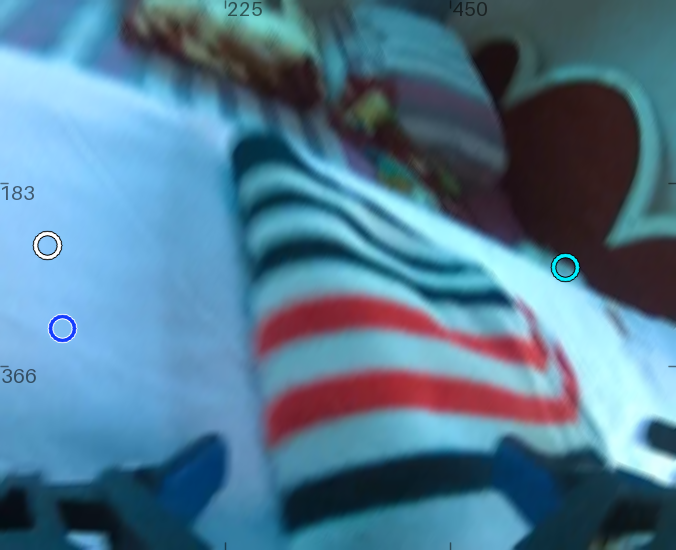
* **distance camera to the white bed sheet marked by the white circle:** 162 mm.
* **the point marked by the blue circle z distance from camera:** 146 mm.
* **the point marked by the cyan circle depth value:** 1225 mm.
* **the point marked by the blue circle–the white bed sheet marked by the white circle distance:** 38 mm.
